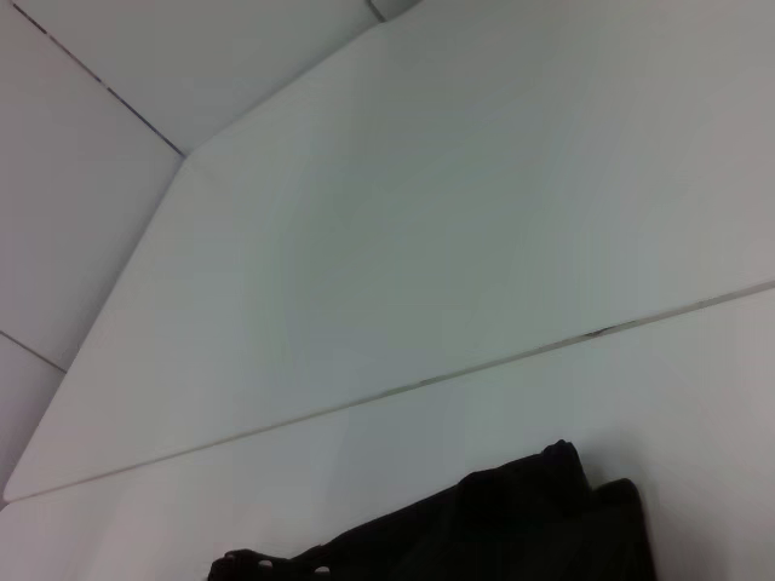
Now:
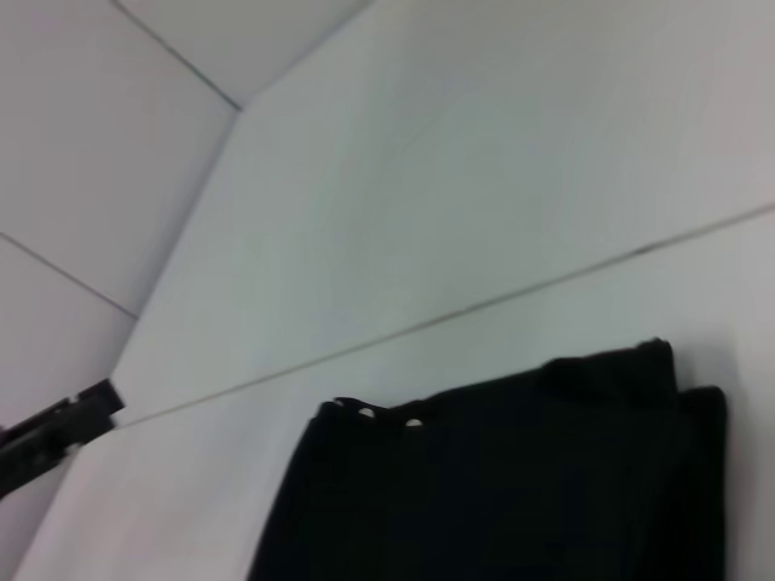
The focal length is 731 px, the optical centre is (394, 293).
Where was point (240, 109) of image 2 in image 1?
[184, 156]
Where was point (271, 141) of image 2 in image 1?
[215, 192]
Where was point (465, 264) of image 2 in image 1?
[407, 338]
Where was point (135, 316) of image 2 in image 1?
[62, 370]
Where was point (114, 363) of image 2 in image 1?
[38, 420]
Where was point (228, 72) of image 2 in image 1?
[173, 119]
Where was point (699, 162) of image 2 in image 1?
[638, 251]
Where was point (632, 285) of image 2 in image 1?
[573, 373]
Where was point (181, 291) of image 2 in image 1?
[112, 345]
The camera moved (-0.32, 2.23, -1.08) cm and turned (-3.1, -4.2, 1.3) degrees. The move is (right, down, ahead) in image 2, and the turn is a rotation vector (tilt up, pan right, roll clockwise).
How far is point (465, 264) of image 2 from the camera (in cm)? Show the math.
Same point in image 1: (407, 338)
Lens distortion: small
Corrected for the turn = (407, 338) rotated by (3.1, 4.2, -1.3) degrees = (461, 298)
Shift in y = 298 - 264 = 34 px
Pixels from centre = 298 - 293 = 5 px
Depth = (focal length * move down - pixels from centre * move ahead) / shift = (731 * 2.23 - 5 * (-1.08)) / 34 = (1630.13 - (-5.4)) / 34 = 1635.53 / 34 = 48.1 cm
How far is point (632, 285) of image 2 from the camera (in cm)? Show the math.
Same point in image 1: (573, 373)
Lens distortion: small
Corrected for the turn = (573, 373) rotated by (3.1, 4.2, -1.3) degrees = (631, 330)
Shift in y = 330 - 285 = 45 px
Pixels from centre = 330 - 293 = 37 px
Depth = (focal length * move down - pixels from centre * move ahead) / shift = (731 * 2.23 - 37 * (-1.08)) / 45 = (1630.13 - (-39.96)) / 45 = 1670.09 / 45 = 37.1 cm
